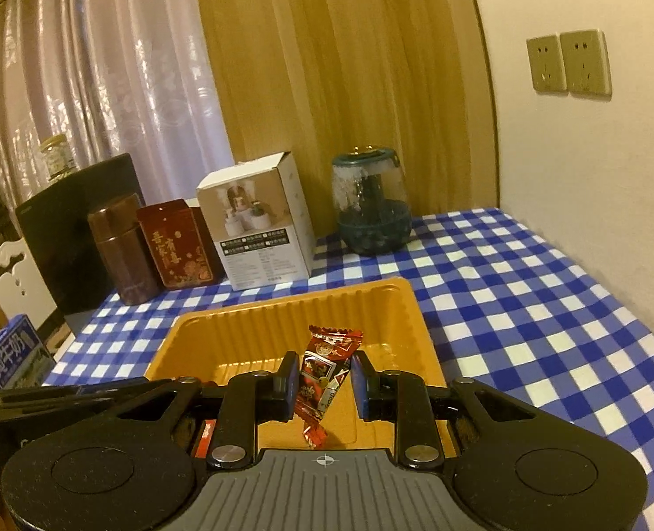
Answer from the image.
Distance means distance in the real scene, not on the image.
What is the Euclidean distance between the spot at pixel (396, 320) and the spot at pixel (543, 199)?
0.371 m
The spot at pixel (396, 320) closer than the spot at pixel (236, 94)? True or false?
True
How far would I have to move to get from the spot at pixel (386, 172) to the spot at pixel (261, 215) in a straight line?
0.196 m
How far from the camera would you say the spot at pixel (261, 215) is?
0.474 m
Please determine how far apart the spot at pixel (236, 94) and the spot at pixel (369, 238) are.
0.350 m
